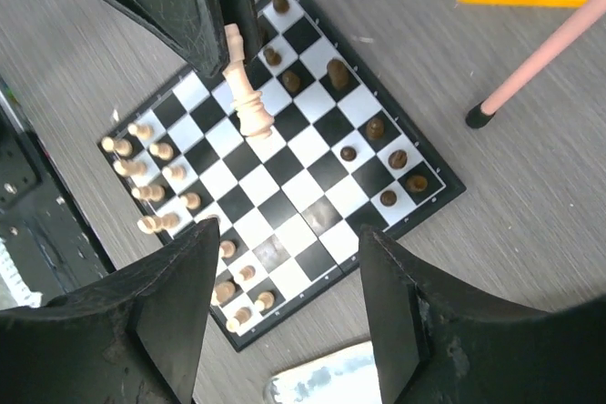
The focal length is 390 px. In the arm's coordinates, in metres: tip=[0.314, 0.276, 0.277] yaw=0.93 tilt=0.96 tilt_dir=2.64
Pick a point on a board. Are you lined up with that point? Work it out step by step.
Board: at (290, 196)
Going straight down, the gripper lands at: (337, 219)
Offset right in the image ≈ -0.048 m
Offset up in the image ≈ 0.022 m
Image right, in the arm's axes = (cos(yaw), sin(yaw)) = (cos(0.93), sin(0.93)) = (0.598, 0.802)
Image up, in the arm's axes = (-sin(yaw), cos(yaw)) = (-0.802, 0.598)
Move = offset right × image right + offset up × image up = -0.048 × (0.598, 0.802) + 0.022 × (-0.802, 0.598) = (-0.046, -0.025) m
New position = tip + move = (0.314, 0.276) + (-0.046, -0.025) = (0.268, 0.251) m
Distance to move = √((-0.046)² + (-0.025)²) = 0.052 m
Lined up (within 0.02 m)? 0.052 ≥ 0.02, so no
